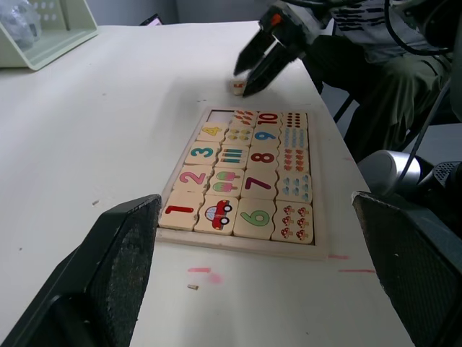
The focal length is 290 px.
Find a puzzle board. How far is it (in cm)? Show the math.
Location: (242, 191)
Edges: (173, 171), (321, 186)
Apparent size = √((321 - 173)² + (186 - 171)²) = 149 px
True size ≈ 12.9 cm
Depth = focal length × true size / apparent size = 290 × 12.9 / 149 = 25.1 cm
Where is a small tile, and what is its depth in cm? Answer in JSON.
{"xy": [182, 207], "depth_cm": 21.9}
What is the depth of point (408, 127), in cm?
89.8
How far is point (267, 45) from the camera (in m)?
0.38
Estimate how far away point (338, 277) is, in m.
0.17
